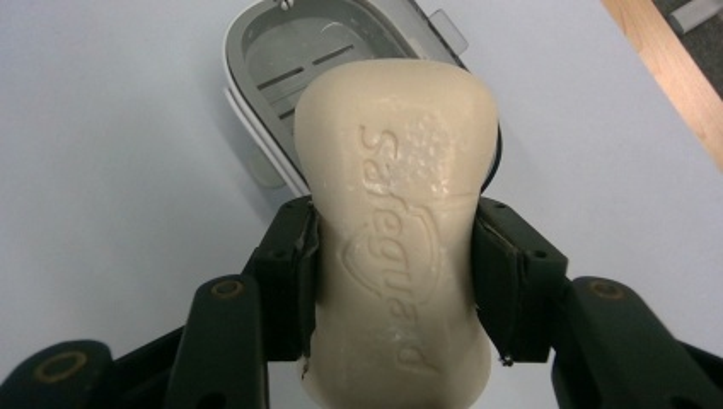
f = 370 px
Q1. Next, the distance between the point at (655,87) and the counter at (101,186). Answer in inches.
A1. 13.3 inches

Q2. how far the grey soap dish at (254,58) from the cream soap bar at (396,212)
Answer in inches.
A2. 4.4 inches

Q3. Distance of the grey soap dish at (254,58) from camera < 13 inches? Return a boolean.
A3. True

